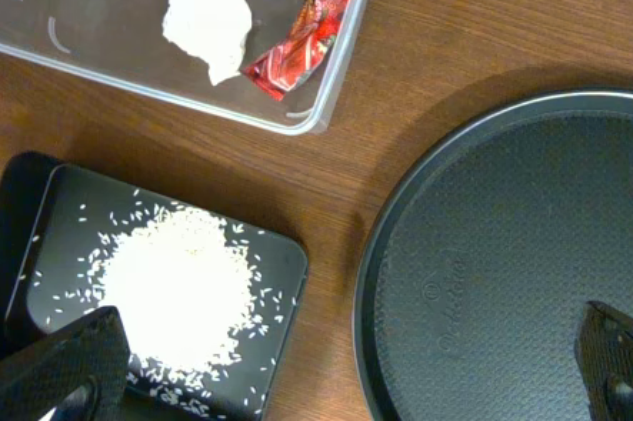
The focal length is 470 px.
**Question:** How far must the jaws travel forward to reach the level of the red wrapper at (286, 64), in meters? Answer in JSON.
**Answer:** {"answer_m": 0.303}

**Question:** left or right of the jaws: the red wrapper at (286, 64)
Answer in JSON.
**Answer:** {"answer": "left"}

